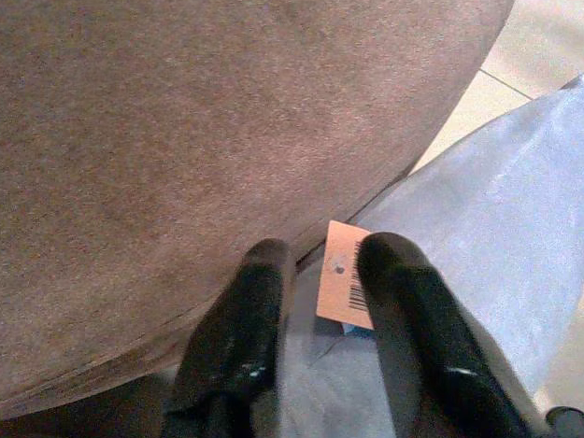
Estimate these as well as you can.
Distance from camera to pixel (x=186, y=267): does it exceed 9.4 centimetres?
Yes

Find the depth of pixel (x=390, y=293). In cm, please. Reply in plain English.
The distance between the camera and pixel (x=390, y=293) comes out to 7.7 centimetres.

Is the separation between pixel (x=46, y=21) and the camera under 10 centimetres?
No

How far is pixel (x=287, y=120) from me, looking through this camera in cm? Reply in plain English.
The camera sees pixel (x=287, y=120) at a depth of 16.7 centimetres.

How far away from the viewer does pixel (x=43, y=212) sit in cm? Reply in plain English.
Pixel (x=43, y=212) lies at roughly 14.2 centimetres from the camera.

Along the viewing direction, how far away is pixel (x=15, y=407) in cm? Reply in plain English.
The depth of pixel (x=15, y=407) is 15.6 centimetres.

